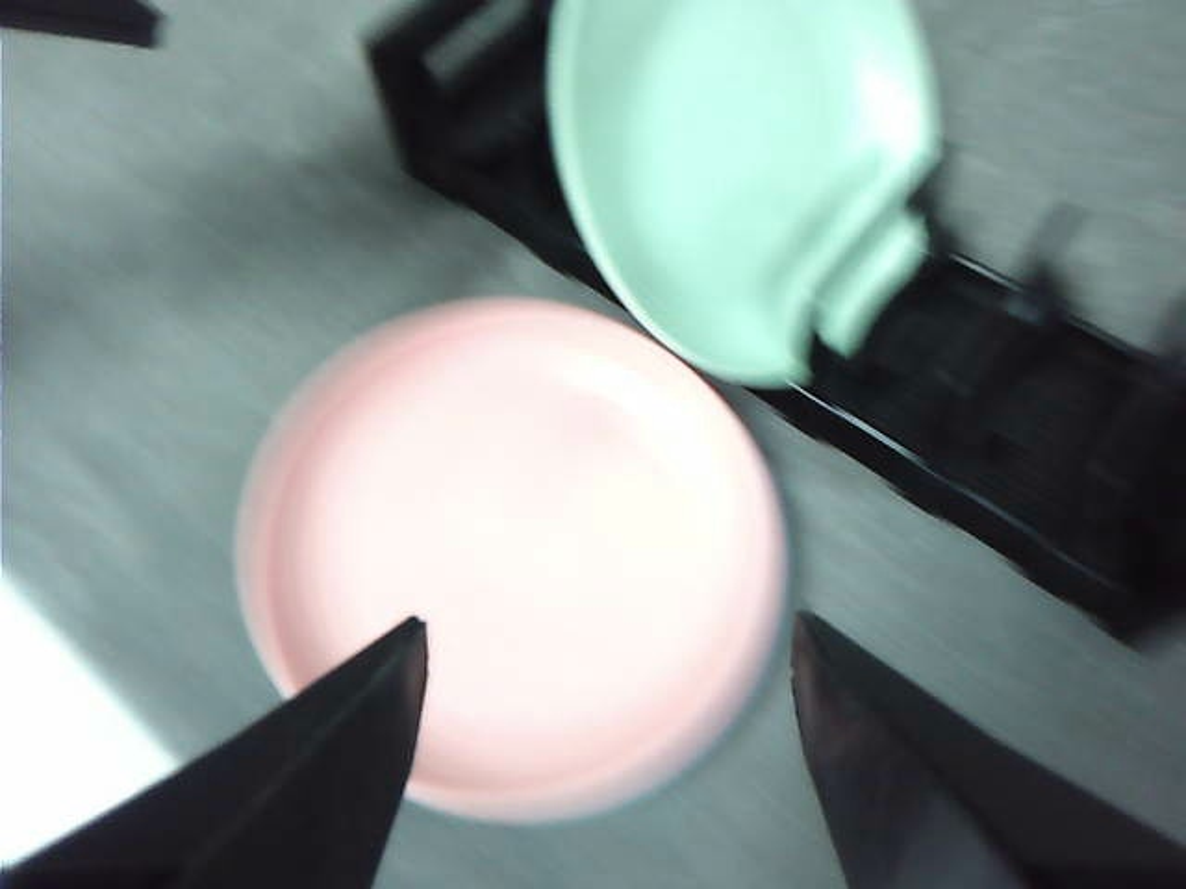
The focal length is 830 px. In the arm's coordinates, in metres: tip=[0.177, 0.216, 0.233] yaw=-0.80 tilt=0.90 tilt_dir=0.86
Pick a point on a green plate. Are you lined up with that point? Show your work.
Green plate: at (744, 169)
Going straight down, the gripper lands at: (666, 812)
Gap right in the picture ≈ 0.043 m
Gap up in the picture ≈ 0.247 m
Picture right, in the arm's axes = (cos(yaw), sin(yaw)) = (cos(-0.80), sin(-0.80)) = (0.697, -0.717)
Picture up, in the arm's axes = (-sin(yaw), cos(yaw)) = (0.717, 0.697)
Move = gap right × picture right + gap up × picture up = 0.043 × (0.697, -0.717) + 0.247 × (0.717, 0.697) = (0.207, 0.141) m
Goal = tip + move = (0.177, 0.216) + (0.207, 0.141) = (0.384, 0.357) m
Distance to move = √(0.207² + 0.141²) = 0.250 m
Lined up (within 0.02 m)? 0.250 ≥ 0.02, so no
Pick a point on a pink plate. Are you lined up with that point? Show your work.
Pink plate: at (519, 556)
Going straight down, the gripper lands at: (666, 812)
Gap right in the picture ≈ -0.057 m
Gap up in the picture ≈ 0.096 m
Picture right, in the arm's axes = (cos(yaw), sin(yaw)) = (cos(-0.80), sin(-0.80)) = (0.697, -0.717)
Picture up, in the arm's axes = (-sin(yaw), cos(yaw)) = (0.717, 0.697)
Move = gap right × picture right + gap up × picture up = -0.057 × (0.697, -0.717) + 0.096 × (0.717, 0.697) = (0.029, 0.108) m
Goal = tip + move = (0.177, 0.216) + (0.029, 0.108) = (0.206, 0.324) m
Distance to move = √(0.029² + 0.108²) = 0.112 m
Lined up (within 0.02 m)? 0.112 ≥ 0.02, so no
